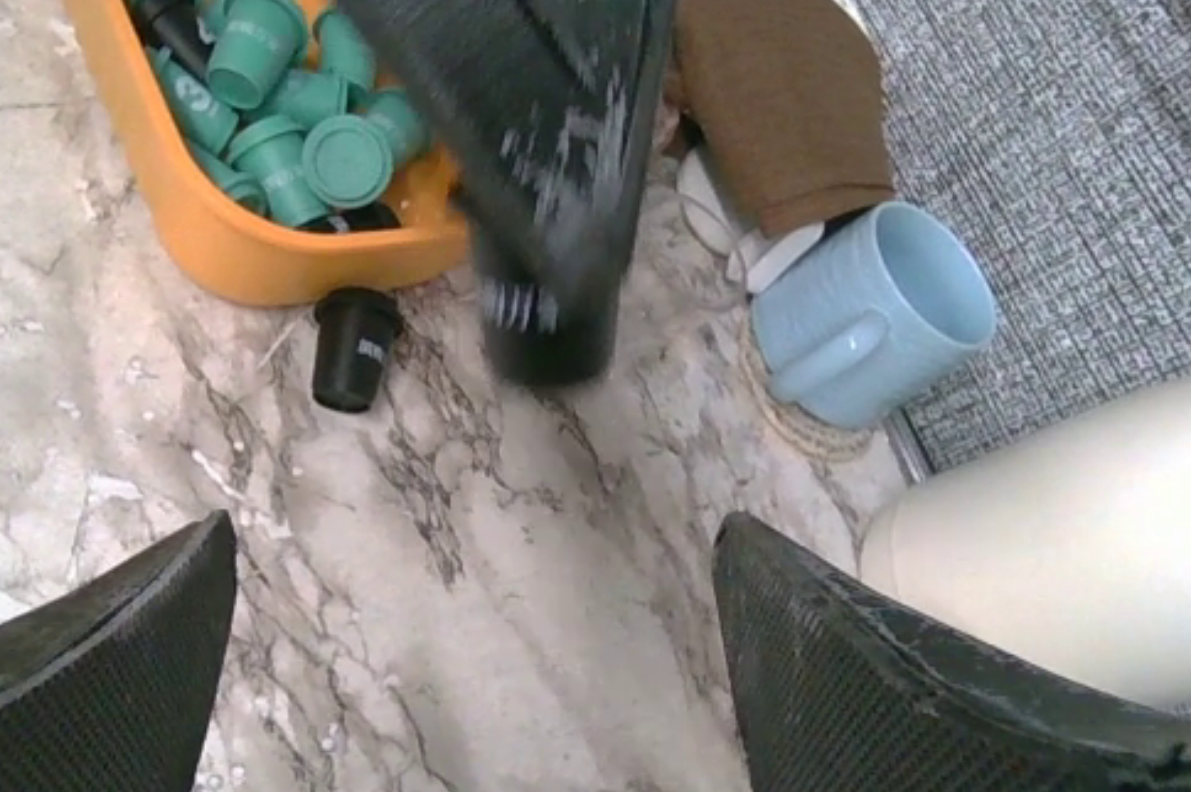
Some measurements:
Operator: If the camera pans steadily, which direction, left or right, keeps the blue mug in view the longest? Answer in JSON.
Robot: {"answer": "right"}
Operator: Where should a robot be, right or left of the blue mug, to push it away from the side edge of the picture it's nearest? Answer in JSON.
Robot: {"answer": "right"}
